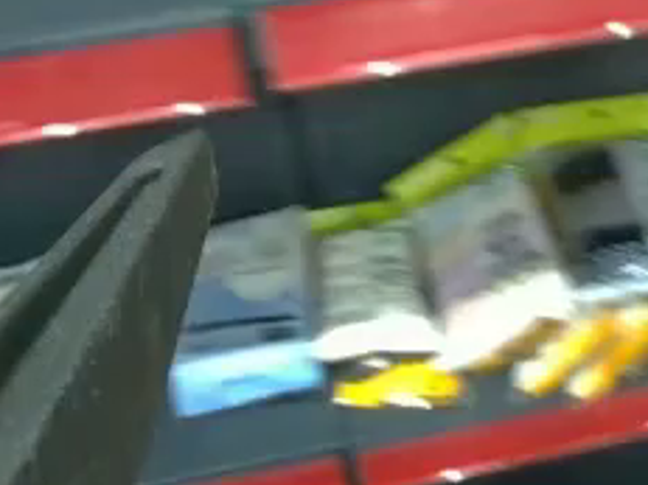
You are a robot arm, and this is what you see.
Q1. Find the depth of the spot at pixel (528, 234).
A1. 77.7 cm

Q2. Find the distance between the spot at pixel (304, 228) and the camera.
A2. 88.5 cm

Q3. Depth of the spot at pixel (265, 466) from the viewer?
A3. 77.9 cm

Q4. how far apart the spot at pixel (444, 105) and the spot at pixel (388, 119)
A4. 5.4 cm

Q5. The spot at pixel (528, 234) and the spot at pixel (265, 466): distance?
A5. 29.0 cm

